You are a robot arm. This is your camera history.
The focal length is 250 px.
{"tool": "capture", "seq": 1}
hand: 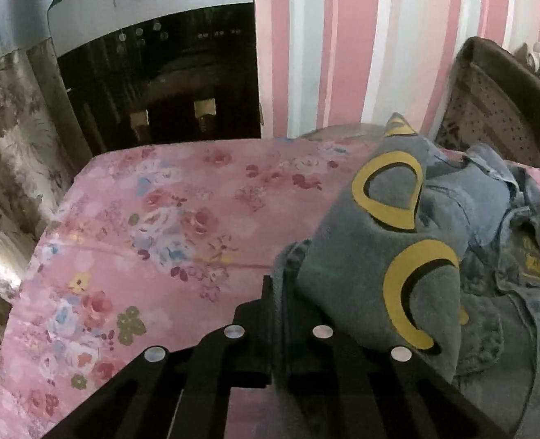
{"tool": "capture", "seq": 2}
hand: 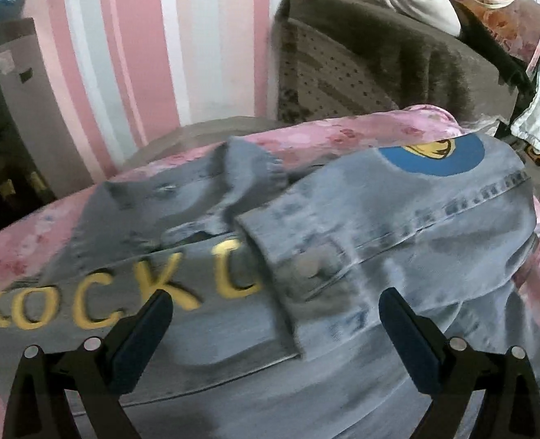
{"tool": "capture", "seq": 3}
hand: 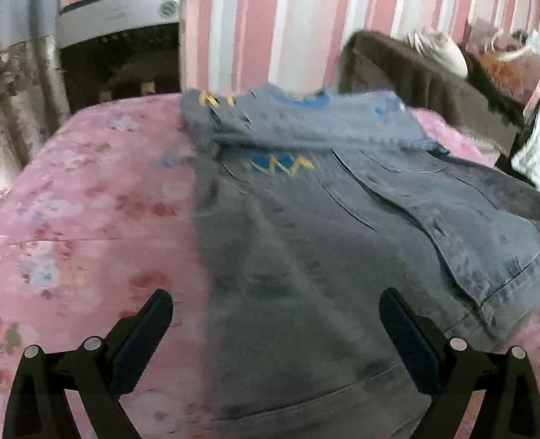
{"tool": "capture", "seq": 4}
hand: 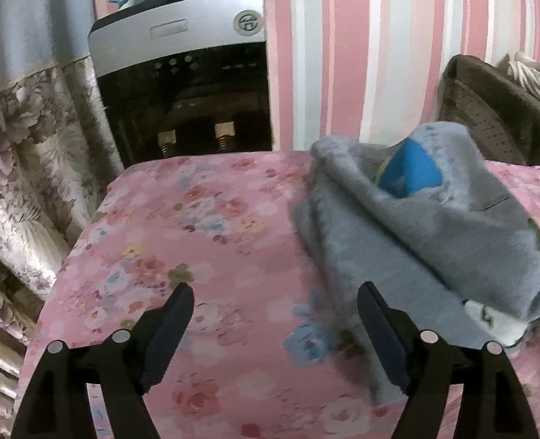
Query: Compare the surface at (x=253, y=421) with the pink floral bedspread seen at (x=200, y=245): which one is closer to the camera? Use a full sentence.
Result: Comparing the surface at (x=253, y=421) and the pink floral bedspread seen at (x=200, y=245), the smaller distance from the camera belongs to the surface at (x=253, y=421).
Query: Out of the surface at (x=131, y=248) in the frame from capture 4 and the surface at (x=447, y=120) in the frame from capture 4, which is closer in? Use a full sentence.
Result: Comparing how far the surface at (x=131, y=248) in the frame from capture 4 and the surface at (x=447, y=120) in the frame from capture 4 are from the camera, the nearer is the surface at (x=131, y=248) in the frame from capture 4.
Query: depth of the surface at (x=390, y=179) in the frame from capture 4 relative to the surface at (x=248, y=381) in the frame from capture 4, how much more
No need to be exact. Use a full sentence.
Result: The camera's distance to the surface at (x=390, y=179) in the frame from capture 4 is greater than its distance to the surface at (x=248, y=381) in the frame from capture 4 by 0.03 m.
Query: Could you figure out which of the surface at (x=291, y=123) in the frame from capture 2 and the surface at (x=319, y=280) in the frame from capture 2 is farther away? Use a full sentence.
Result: Between the surface at (x=291, y=123) in the frame from capture 2 and the surface at (x=319, y=280) in the frame from capture 2, the object deeper in the scene is the surface at (x=291, y=123) in the frame from capture 2.
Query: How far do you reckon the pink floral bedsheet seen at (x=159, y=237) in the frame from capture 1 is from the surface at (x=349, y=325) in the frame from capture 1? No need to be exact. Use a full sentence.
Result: The direct distance between the pink floral bedsheet seen at (x=159, y=237) in the frame from capture 1 and the surface at (x=349, y=325) in the frame from capture 1 works out to 0.18 m.
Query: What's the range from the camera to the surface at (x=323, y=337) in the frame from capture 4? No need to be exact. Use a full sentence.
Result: The depth at the surface at (x=323, y=337) in the frame from capture 4 is 0.18 m.
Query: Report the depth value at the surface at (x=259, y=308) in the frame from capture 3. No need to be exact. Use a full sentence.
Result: From where the picture was taken, the surface at (x=259, y=308) in the frame from capture 3 is about 0.17 m away.
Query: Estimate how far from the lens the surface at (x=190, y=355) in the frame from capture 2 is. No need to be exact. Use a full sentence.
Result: From the lens, the surface at (x=190, y=355) in the frame from capture 2 is about 0.13 m away.
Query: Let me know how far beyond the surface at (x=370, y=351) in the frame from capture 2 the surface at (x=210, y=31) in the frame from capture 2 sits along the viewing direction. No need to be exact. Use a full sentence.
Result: The front-to-back separation from the surface at (x=370, y=351) in the frame from capture 2 back to the surface at (x=210, y=31) in the frame from capture 2 is 0.38 m.
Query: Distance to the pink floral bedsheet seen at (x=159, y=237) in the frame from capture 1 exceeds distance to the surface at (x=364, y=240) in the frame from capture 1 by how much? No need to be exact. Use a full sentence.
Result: The pink floral bedsheet seen at (x=159, y=237) in the frame from capture 1 is farther from the camera than the surface at (x=364, y=240) in the frame from capture 1 by 0.11 m.
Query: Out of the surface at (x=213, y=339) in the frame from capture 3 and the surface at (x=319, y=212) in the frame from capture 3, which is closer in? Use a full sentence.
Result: The nearer to the camera, of the surface at (x=213, y=339) in the frame from capture 3 and the surface at (x=319, y=212) in the frame from capture 3, is the surface at (x=213, y=339) in the frame from capture 3.
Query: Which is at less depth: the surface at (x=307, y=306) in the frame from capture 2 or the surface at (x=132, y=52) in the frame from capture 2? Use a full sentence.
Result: Between the surface at (x=307, y=306) in the frame from capture 2 and the surface at (x=132, y=52) in the frame from capture 2, the one that comes first in depth is the surface at (x=307, y=306) in the frame from capture 2.
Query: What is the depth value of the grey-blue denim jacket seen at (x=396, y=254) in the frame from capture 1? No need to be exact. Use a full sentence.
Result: The depth of the grey-blue denim jacket seen at (x=396, y=254) in the frame from capture 1 is 0.10 m.
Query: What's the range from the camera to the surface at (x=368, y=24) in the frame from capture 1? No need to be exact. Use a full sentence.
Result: Along the camera's viewing axis, the surface at (x=368, y=24) in the frame from capture 1 is 0.49 m out.
